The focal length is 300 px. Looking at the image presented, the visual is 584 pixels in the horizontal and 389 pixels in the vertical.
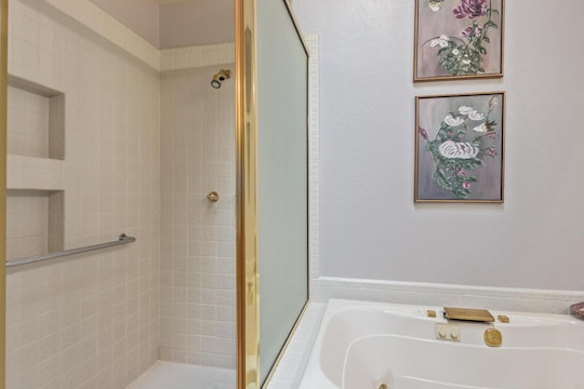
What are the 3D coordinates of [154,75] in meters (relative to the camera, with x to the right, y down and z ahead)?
(-0.89, -0.77, 1.99)

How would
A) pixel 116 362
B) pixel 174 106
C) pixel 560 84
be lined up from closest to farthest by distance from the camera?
1. pixel 560 84
2. pixel 116 362
3. pixel 174 106

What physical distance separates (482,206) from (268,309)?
1123 mm

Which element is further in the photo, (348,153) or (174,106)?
(174,106)

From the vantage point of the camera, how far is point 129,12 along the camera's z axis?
5.95 feet

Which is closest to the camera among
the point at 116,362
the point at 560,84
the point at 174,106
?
the point at 560,84

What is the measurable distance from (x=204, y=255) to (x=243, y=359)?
4.16 ft

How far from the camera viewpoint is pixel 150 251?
1.94 metres

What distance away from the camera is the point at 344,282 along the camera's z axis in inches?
60.3

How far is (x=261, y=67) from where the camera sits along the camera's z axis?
0.86 metres

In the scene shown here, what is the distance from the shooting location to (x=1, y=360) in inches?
20.8

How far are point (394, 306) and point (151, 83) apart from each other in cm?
194

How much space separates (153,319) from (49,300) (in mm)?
725

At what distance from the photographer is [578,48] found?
1317 millimetres

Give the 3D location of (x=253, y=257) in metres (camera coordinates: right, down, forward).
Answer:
(-0.10, 0.16, 0.78)

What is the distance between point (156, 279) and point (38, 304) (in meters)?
0.73

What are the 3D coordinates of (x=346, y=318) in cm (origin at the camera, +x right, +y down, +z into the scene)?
(25, 56, 134)

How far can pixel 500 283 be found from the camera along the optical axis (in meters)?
1.38

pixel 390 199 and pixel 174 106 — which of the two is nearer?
pixel 390 199

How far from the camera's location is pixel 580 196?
131cm

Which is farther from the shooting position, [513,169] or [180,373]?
[180,373]

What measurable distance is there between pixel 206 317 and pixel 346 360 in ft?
3.51

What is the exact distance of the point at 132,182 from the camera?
71.6 inches
